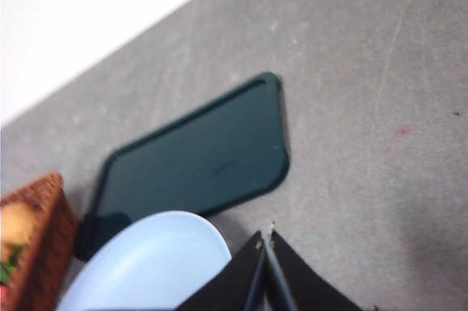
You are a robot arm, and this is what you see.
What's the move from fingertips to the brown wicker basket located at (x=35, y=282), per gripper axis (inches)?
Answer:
8.3 left, 5.7 down, 6.8 forward
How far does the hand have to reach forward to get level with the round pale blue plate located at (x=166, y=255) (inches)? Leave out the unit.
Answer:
6.7
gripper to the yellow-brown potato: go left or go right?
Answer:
left
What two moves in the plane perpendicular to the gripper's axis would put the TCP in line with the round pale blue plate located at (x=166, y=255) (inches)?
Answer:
3.5 left, 4.5 down
